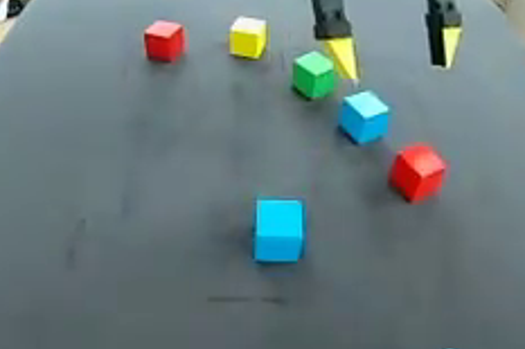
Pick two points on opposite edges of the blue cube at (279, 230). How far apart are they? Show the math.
Real size ≈ 4.2 cm
Endpoints: (279, 199), (279, 262)
Apparent size = 262 − 199 = 63 px
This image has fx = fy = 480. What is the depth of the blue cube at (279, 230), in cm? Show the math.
Depth = focal length × real size ÷ apparent size = 480 × 4.2 ÷ 63 = 32.0 cm
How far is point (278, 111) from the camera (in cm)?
42.2
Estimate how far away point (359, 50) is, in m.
0.483
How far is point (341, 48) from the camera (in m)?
0.330
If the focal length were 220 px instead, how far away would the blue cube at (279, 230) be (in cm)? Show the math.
Depth = focal length × real size ÷ apparent size = 220 × 4.2 ÷ 63 = 14.7 cm
